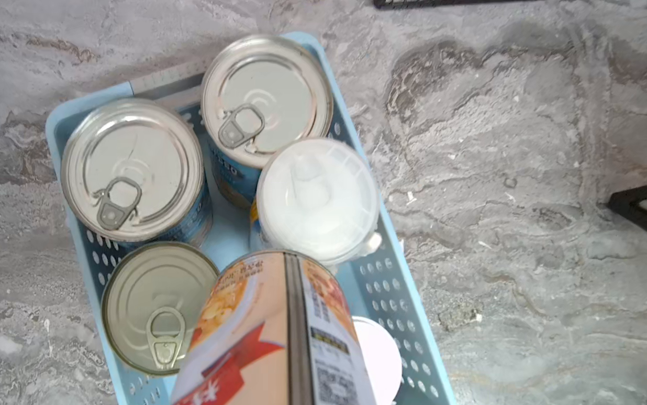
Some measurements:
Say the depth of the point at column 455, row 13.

45.9 cm.

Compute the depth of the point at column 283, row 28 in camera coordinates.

42.3 cm.

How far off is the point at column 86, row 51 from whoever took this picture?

37.4 cm.

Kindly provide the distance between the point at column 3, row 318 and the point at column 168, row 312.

20.9 cm.

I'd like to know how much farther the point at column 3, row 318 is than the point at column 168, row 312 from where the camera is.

7.6 cm.

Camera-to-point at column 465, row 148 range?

41.8 cm.

